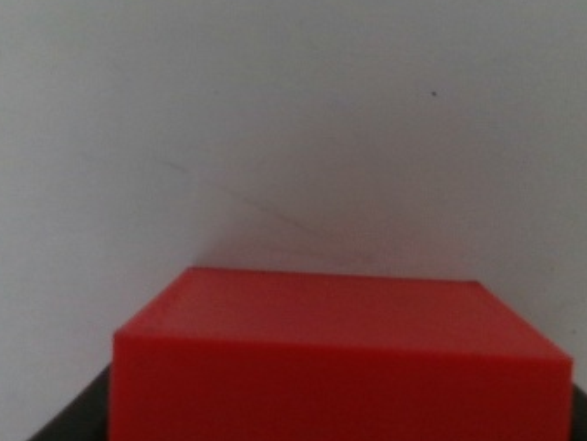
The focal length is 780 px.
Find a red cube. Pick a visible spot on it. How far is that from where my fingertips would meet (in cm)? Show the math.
Where the fingertips would meet: at (325, 414), depth ~ 11.9 cm
Red cube: at (342, 415), depth ~ 8.8 cm
Forward = object depth - fingertip depth = 8.8 - 11.9 = -3.1 cm
Right of the fingertips ~ 0.0 cm
Down from the fingertips ~ -0.8 cm
Straight-line distance = sqrt(forward**2 + right**2 + down**2) = sqrt((-3.1)**2 + 0.0**2 + (-0.8)**2) = 3.2 cm
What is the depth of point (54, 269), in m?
0.141
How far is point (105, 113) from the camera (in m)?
0.137
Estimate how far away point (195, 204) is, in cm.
13.9
